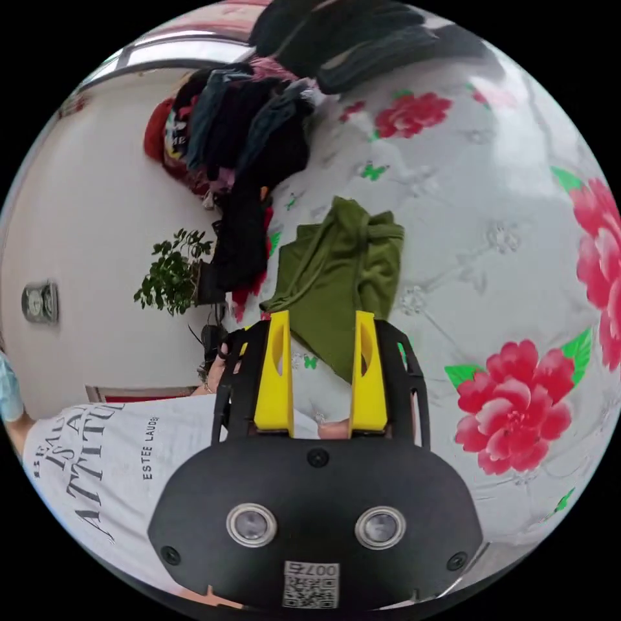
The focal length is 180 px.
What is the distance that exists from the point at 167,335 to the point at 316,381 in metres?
1.470

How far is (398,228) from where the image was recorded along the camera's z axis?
0.765ft

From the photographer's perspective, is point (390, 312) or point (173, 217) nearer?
point (390, 312)

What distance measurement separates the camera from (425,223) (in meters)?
0.207

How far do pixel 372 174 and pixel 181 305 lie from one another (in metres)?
0.970

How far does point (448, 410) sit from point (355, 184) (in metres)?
0.420

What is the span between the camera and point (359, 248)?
0.933ft

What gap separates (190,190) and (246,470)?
1865mm

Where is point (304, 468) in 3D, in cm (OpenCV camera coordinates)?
(-0.1, 4.3, 4.2)

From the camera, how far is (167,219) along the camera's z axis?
108.4 centimetres

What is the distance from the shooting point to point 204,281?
849mm

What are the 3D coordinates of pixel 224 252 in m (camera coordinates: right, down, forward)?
(-0.319, -0.242, 0.628)

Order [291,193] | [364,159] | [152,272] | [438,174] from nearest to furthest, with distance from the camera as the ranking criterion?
1. [438,174]
2. [364,159]
3. [291,193]
4. [152,272]

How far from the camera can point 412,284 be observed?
22.6 centimetres

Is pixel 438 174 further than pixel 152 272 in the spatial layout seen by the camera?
No

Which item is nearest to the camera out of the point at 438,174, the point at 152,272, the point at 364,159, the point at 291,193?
the point at 438,174

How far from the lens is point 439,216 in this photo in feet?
0.620

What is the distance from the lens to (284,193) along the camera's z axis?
0.559m

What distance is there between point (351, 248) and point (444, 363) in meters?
0.228

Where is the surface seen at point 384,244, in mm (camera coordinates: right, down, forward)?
(114, -107, 248)

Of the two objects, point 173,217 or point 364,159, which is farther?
point 173,217

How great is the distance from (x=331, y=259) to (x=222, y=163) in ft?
2.271

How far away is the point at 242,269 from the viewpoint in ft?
1.992
